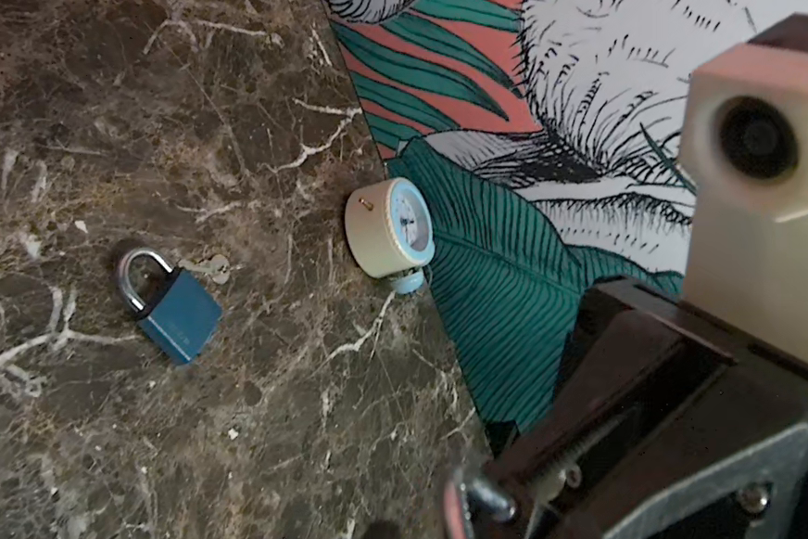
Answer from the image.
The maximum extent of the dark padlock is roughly 7 centimetres.
